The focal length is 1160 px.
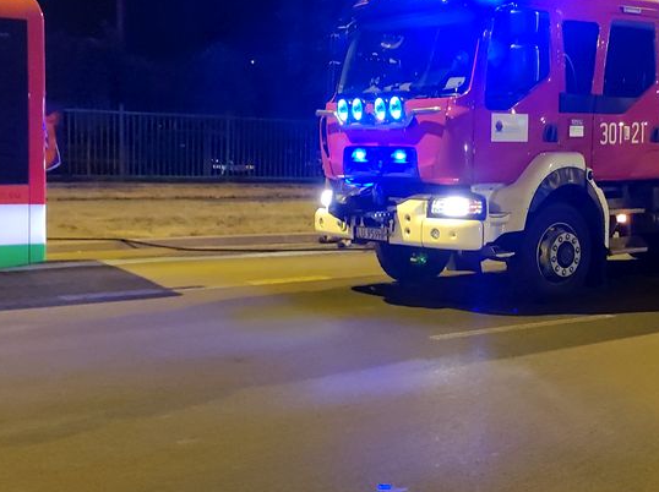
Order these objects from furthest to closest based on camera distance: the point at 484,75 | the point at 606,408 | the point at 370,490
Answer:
the point at 484,75 → the point at 606,408 → the point at 370,490

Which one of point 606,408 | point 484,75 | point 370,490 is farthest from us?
point 484,75

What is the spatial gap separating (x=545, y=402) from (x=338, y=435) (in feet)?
4.96

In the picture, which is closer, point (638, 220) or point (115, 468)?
point (115, 468)

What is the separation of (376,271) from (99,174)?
6871 mm

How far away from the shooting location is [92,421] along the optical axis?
23.2 ft

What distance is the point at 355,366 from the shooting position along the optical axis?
28.0 ft

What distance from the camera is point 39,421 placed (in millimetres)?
7093

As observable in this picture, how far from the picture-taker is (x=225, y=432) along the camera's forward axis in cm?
681

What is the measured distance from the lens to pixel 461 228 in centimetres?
1084

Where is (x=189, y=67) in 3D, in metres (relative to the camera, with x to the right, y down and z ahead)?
(-3.26, -4.18, 27.57)

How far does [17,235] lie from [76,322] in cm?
153

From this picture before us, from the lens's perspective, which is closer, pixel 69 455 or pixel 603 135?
pixel 69 455

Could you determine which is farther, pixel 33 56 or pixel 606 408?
pixel 33 56

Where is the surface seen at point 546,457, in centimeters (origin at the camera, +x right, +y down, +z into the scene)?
(118, 115, 622)

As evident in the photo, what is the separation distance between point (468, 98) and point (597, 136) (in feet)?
5.94

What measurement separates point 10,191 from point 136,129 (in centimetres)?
843

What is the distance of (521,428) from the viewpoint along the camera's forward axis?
677 centimetres

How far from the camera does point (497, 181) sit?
11.0m

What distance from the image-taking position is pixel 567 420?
696 cm

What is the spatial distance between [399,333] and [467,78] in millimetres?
2623

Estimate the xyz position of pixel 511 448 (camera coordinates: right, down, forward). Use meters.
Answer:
(1.01, 1.13, 6.38)

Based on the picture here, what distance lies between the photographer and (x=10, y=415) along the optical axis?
7256mm
